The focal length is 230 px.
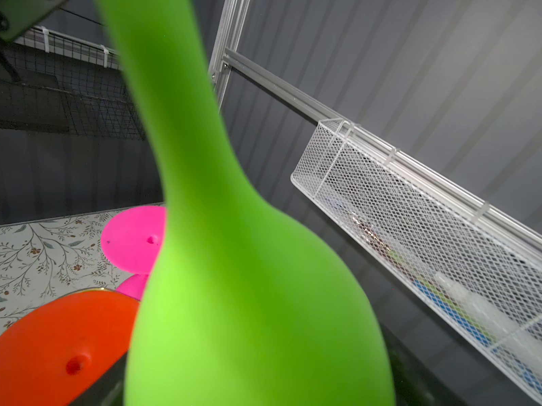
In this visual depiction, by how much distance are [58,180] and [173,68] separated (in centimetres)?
73.7

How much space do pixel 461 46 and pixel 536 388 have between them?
40.2 centimetres

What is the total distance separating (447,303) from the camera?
292 millimetres

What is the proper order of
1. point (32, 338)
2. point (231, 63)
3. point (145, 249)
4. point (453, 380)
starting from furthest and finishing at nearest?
point (231, 63)
point (145, 249)
point (32, 338)
point (453, 380)

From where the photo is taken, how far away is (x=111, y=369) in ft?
0.22

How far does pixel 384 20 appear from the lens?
1.271 ft

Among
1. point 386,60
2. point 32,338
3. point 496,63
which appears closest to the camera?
point 32,338

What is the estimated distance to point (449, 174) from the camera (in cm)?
35.9

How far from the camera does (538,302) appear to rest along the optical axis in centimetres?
23.3

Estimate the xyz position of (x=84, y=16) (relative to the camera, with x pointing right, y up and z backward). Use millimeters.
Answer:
(-360, 340, -431)

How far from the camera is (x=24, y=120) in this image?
1.182ft

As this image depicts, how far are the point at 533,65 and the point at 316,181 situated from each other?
0.30 m

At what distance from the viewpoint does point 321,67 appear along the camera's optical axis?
0.47 m

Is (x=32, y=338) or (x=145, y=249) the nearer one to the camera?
(x=32, y=338)

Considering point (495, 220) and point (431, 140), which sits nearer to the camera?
point (495, 220)

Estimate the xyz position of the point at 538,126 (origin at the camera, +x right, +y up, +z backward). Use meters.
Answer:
(0.342, 0.093, -0.291)

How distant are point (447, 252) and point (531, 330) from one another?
0.10m

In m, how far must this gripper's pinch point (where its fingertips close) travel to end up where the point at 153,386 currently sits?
0.05

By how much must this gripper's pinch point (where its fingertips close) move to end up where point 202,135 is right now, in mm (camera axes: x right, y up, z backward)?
(-12, 61, 50)

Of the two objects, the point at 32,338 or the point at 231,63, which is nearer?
the point at 32,338

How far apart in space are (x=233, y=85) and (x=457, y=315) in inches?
26.72

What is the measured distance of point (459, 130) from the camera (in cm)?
34.2

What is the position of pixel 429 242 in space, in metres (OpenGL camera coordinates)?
(0.221, -0.051, -0.319)

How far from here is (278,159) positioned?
58.3 cm

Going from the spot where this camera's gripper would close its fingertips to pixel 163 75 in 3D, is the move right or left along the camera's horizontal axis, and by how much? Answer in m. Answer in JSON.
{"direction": "left", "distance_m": 0.018}

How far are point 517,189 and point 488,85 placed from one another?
14.1 centimetres

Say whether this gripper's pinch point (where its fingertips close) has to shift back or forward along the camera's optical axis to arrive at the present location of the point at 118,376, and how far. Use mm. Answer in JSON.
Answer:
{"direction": "back", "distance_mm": 28}
